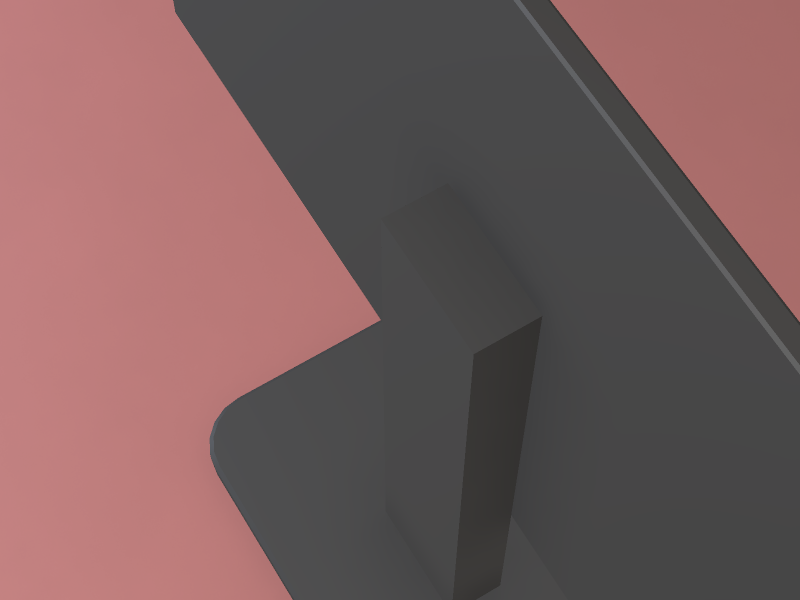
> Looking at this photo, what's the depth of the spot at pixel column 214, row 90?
95.2 centimetres
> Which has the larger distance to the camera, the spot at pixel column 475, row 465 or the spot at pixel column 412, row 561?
the spot at pixel column 412, row 561
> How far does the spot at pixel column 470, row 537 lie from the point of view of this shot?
74.2 centimetres
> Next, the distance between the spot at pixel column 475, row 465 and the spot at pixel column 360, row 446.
19.1 centimetres
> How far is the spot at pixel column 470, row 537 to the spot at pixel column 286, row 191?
24.9 centimetres
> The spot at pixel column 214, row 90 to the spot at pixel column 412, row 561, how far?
26.8 centimetres
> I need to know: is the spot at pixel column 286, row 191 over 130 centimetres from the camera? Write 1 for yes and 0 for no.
0
